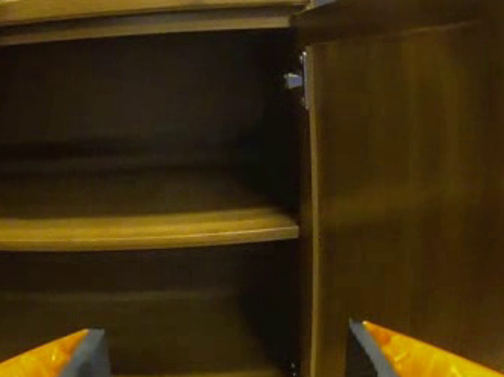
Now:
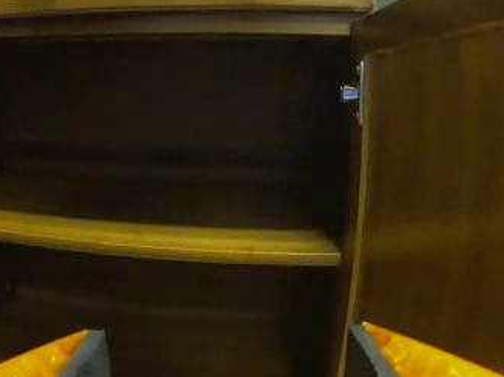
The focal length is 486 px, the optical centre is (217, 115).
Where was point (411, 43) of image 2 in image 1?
[352, 39]
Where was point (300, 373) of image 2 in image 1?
[271, 341]
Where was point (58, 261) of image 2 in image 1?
[19, 261]
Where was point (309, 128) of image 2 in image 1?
[251, 108]
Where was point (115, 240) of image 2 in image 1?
[86, 236]
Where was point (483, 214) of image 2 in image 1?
[430, 189]
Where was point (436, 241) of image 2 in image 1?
[390, 214]
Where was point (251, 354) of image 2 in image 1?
[220, 331]
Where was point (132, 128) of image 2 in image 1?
[76, 124]
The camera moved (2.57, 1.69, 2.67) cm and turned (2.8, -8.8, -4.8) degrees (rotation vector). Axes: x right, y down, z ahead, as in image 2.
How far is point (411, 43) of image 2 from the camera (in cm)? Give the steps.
In image 1: (352, 39)
Lens distortion: too large to triangulate
Depth by eye ≈ 27.6 cm
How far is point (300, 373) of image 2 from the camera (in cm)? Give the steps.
In image 1: (271, 341)
Lens distortion: too large to triangulate
Depth by eye ≈ 60.7 cm
